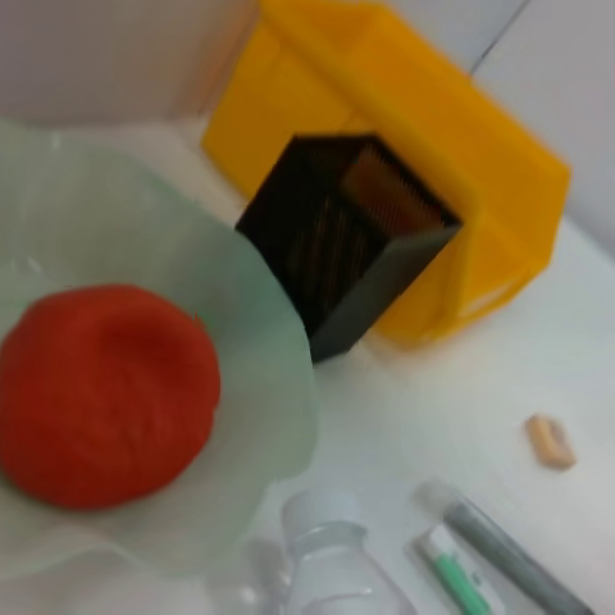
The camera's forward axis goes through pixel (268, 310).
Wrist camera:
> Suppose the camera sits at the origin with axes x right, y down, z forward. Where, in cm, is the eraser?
(17.7, 8.2, 49.6)
